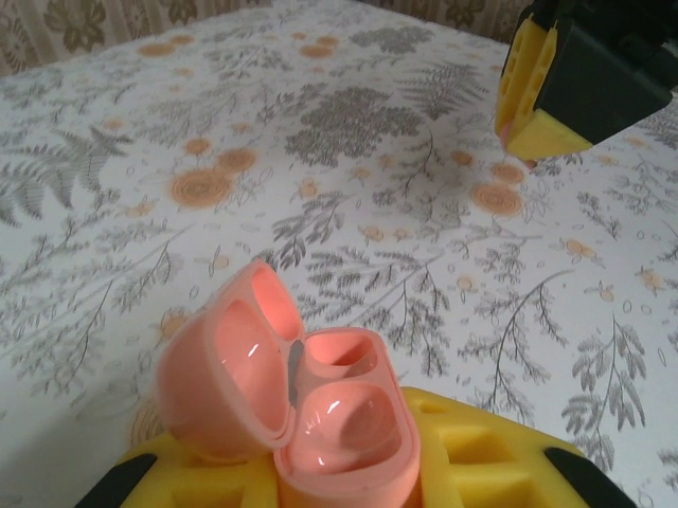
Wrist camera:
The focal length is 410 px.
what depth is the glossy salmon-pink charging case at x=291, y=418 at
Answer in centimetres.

7.1 centimetres

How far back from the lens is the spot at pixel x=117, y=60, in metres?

0.436 metres

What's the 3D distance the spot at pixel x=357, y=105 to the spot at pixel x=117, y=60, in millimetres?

264 millimetres

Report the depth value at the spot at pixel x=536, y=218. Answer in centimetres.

30.2 centimetres

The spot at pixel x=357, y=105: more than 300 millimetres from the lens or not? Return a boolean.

True

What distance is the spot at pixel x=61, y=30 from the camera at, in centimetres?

44.8 centimetres

